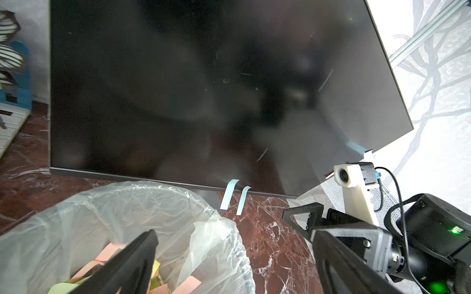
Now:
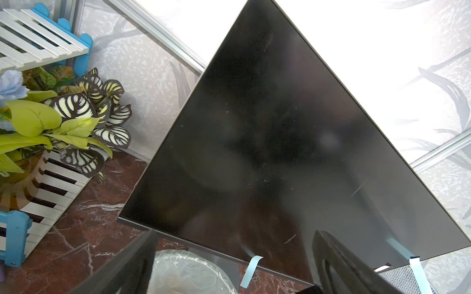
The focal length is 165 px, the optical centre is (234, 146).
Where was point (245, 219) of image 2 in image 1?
[212, 141]
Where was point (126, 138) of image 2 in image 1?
[18, 59]
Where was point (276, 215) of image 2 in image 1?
[245, 129]
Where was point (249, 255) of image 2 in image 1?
[225, 181]
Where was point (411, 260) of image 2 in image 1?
[365, 154]
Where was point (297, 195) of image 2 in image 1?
[264, 98]
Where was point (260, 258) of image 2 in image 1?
[236, 181]
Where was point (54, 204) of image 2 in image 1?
out of view
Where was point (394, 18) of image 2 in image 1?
out of view
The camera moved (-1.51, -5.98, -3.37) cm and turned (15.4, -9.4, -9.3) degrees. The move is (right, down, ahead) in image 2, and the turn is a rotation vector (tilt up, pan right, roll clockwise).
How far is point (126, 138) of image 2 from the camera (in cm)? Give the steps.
Same point in image 1: (18, 59)
Lens distortion: small, but non-square pixels can throw off triangulation
Depth ≈ 29.1 cm
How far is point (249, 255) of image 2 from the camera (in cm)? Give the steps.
Same point in image 1: (225, 181)
Lens distortion: small, but non-square pixels can throw off triangulation
Depth ≈ 36.7 cm
